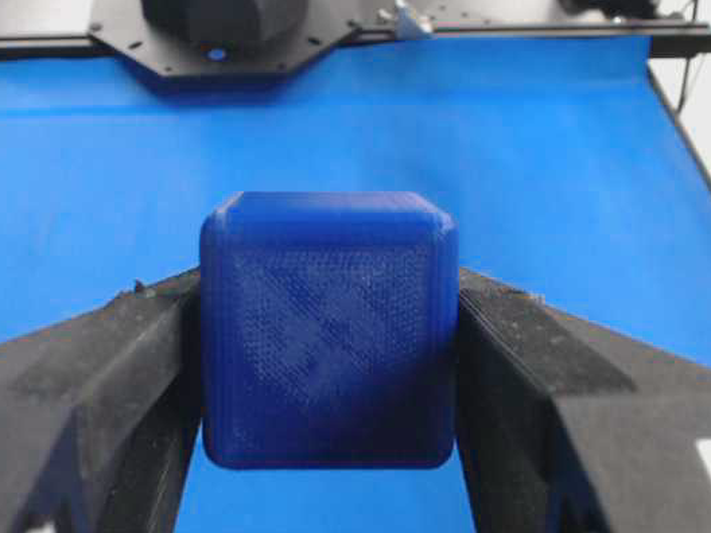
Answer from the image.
<question>From where this photo was taken, how far away is the point at (691, 100)?
A. 121.1 centimetres
B. 17.2 centimetres
C. 32.9 centimetres
D. 63.2 centimetres</question>
<answer>D.</answer>
<question>Pick the nearer of the point at (493, 385) and the point at (354, 94).
A. the point at (354, 94)
B. the point at (493, 385)</question>
<answer>B.</answer>
<question>Next: depth of the point at (204, 195) minus depth of the point at (519, 479).
A. 60.3 centimetres
B. 90.0 centimetres
C. 134.3 centimetres
D. 40.4 centimetres</question>
<answer>D.</answer>
